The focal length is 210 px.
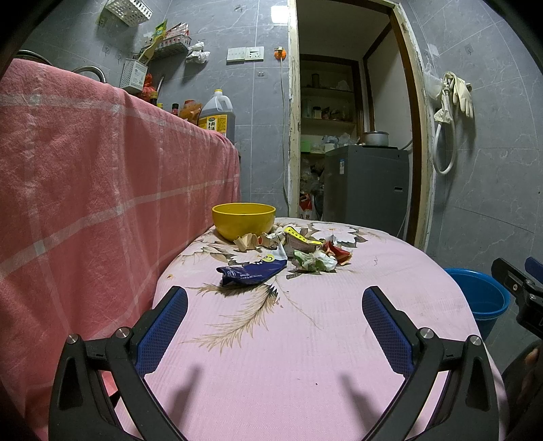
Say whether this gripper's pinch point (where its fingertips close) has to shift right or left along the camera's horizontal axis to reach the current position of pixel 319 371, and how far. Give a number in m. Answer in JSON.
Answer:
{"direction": "right", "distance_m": 0.036}

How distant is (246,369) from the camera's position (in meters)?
0.13

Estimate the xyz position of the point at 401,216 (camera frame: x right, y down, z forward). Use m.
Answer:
(0.893, -0.086, 1.239)

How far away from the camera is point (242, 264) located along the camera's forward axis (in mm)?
307

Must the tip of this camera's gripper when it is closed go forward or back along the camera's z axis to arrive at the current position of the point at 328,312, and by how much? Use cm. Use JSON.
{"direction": "forward", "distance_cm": 6.7}

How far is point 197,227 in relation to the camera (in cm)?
42.2

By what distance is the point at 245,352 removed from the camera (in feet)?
0.48

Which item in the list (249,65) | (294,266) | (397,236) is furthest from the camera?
(397,236)

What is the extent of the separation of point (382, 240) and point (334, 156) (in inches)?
44.82

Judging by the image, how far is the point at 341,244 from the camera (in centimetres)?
40.0

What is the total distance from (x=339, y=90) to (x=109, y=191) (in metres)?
2.36

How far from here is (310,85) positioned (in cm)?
183.5

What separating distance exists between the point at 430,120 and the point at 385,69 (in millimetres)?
978

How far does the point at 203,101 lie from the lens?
0.77m

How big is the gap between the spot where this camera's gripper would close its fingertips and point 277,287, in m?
0.12

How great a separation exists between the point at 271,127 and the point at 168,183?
650mm

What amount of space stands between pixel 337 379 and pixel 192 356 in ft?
0.37

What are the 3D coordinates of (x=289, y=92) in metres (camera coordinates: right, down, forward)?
(0.074, -0.589, 0.763)

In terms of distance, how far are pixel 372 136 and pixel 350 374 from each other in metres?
1.54

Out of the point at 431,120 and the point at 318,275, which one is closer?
the point at 318,275

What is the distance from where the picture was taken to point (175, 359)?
0.421 ft

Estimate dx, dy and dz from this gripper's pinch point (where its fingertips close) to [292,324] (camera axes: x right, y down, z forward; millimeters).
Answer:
(19, 57, 54)

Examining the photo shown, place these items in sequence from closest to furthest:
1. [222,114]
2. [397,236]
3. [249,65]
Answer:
[222,114] < [249,65] < [397,236]

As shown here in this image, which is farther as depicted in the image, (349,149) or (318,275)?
(349,149)

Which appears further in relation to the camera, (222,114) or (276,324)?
(222,114)

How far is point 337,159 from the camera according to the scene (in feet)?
4.32

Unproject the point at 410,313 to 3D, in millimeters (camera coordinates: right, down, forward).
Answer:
(154, 95, 182)
